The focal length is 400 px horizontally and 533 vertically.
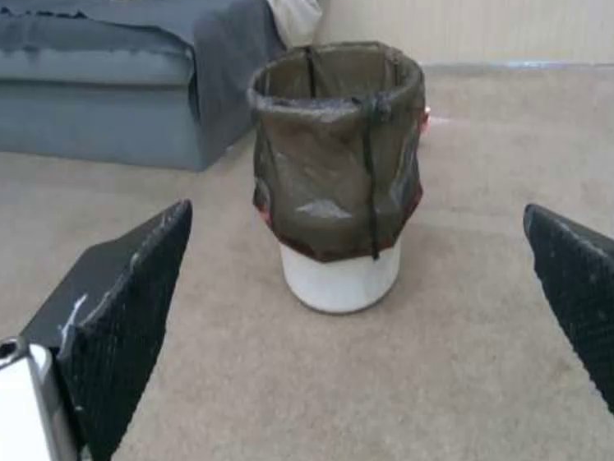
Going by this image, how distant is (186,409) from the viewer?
501mm

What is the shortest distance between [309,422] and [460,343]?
0.715ft

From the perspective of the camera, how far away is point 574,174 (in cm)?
82.0

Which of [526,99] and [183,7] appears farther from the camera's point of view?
[526,99]

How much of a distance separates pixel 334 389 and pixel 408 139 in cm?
25.5

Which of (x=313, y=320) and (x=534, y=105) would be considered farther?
(x=534, y=105)

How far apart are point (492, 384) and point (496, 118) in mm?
728

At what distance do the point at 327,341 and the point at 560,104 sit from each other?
3.064 feet

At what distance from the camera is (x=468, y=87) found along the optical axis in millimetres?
1237

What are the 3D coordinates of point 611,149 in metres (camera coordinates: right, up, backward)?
(0.682, 0.137, -0.887)

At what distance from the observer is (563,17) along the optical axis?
1266 millimetres

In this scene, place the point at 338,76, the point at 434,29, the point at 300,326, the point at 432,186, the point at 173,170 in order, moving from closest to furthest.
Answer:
the point at 300,326 < the point at 338,76 < the point at 432,186 < the point at 173,170 < the point at 434,29

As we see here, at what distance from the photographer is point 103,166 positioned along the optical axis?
1052 millimetres

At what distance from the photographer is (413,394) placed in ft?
1.606

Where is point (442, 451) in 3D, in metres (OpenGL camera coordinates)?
(0.146, -0.178, -0.434)

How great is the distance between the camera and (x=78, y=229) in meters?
0.830

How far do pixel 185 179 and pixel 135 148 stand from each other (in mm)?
165

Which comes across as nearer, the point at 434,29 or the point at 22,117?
the point at 22,117

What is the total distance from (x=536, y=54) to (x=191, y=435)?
1390 mm

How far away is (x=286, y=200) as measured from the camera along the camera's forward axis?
0.528 m

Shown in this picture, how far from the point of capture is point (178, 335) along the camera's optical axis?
23.32 inches

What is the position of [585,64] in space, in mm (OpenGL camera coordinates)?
(917, 410, -1298)

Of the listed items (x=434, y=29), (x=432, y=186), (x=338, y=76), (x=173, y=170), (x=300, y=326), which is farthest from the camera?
(x=434, y=29)
